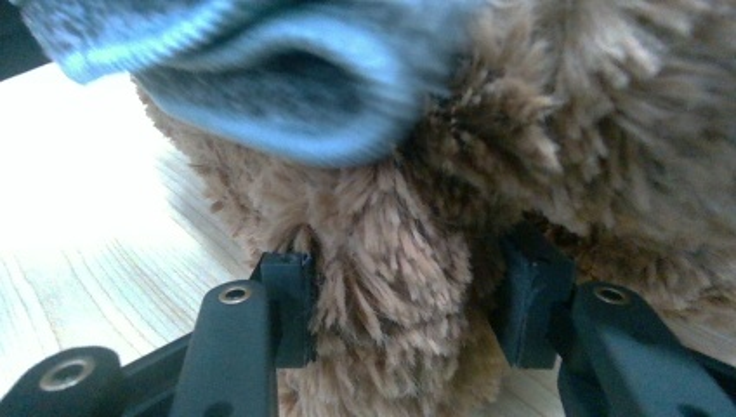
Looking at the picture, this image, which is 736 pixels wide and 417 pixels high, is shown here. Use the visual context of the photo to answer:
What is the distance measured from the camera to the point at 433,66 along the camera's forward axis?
0.064 metres

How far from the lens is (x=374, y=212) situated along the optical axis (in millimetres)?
71

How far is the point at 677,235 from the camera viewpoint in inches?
2.74

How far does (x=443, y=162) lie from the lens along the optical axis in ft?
0.227

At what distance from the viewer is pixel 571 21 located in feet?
0.190

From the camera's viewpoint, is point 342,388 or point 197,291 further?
point 197,291

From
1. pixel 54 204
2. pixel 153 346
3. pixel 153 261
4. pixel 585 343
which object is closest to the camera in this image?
pixel 585 343

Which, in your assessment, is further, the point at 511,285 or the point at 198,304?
the point at 198,304

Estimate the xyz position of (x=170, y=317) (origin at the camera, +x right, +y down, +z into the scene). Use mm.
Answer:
(-81, 45, 155)

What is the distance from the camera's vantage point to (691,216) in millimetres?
65

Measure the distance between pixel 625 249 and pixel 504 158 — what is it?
4.6cm

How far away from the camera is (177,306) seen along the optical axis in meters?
0.158

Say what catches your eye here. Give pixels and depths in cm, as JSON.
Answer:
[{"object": "bear", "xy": [391, 287], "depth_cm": 7.1}]

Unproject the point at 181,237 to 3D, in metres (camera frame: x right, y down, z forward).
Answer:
(-0.093, 0.015, 0.188)

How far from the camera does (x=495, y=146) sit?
0.067 metres

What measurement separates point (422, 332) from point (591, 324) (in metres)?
0.029

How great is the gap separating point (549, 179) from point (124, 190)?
23.8cm

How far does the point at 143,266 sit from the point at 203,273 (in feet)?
0.111
